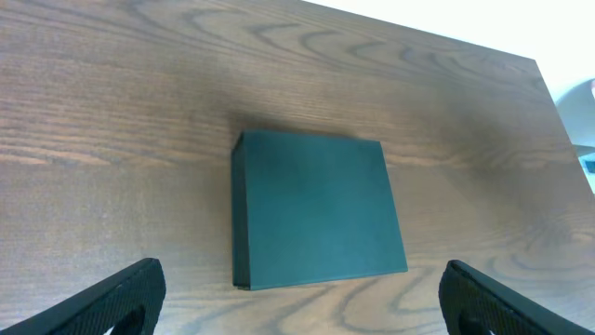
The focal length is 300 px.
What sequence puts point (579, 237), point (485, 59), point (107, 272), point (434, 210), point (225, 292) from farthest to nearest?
point (485, 59) → point (579, 237) → point (434, 210) → point (225, 292) → point (107, 272)

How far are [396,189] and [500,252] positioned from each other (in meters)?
0.258

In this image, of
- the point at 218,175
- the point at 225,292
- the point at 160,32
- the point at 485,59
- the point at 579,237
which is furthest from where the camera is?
the point at 485,59

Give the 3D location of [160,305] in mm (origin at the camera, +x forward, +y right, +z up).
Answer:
(94, -44, -43)

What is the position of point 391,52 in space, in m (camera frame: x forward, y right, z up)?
(0.652, 0.199, 0.250)

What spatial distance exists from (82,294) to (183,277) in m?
0.323

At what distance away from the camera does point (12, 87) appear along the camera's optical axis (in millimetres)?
355

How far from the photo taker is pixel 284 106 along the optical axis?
0.497 metres

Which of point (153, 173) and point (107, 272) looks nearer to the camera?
point (107, 272)

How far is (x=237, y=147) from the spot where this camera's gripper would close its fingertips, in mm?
304

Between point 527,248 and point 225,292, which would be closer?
point 225,292

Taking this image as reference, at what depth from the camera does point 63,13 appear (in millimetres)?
407

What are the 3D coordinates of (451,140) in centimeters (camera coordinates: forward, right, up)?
(63.3, 31.8, 5.9)

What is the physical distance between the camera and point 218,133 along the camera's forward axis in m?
0.436

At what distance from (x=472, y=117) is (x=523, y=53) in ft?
1.288

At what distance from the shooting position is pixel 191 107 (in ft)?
1.424

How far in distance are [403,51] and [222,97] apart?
43.4 cm

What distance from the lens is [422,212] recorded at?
53.7 centimetres

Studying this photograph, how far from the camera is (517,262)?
1.931ft

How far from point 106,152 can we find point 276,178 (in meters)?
0.216

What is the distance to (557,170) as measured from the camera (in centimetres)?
75.2

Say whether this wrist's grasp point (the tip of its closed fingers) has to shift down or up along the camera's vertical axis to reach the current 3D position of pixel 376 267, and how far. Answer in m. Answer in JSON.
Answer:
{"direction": "down", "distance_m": 0.086}

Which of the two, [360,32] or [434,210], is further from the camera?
[360,32]

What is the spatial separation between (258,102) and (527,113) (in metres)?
0.734

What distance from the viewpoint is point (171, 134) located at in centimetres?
41.1

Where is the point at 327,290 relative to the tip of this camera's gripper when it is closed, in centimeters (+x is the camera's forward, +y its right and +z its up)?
(32.8, 4.0, -13.9)

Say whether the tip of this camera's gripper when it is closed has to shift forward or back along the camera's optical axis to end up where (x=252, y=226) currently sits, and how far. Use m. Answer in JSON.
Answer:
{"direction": "forward", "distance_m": 0.231}
